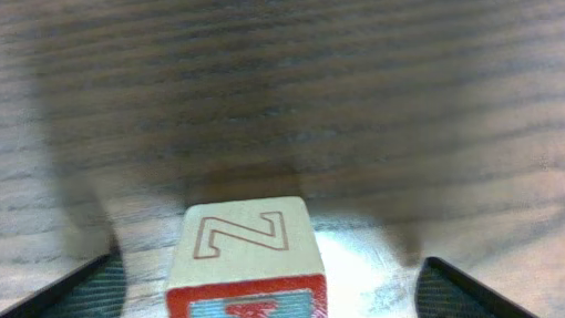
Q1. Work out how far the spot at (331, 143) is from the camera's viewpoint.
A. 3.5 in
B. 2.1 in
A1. A

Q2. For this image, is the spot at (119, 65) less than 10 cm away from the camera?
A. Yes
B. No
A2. A

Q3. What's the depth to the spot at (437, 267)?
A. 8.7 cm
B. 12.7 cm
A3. A

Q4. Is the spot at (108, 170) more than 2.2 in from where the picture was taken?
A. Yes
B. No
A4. A

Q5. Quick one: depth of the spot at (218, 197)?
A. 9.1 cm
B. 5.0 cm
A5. A

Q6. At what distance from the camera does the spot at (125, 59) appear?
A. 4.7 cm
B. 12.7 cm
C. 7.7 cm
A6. C

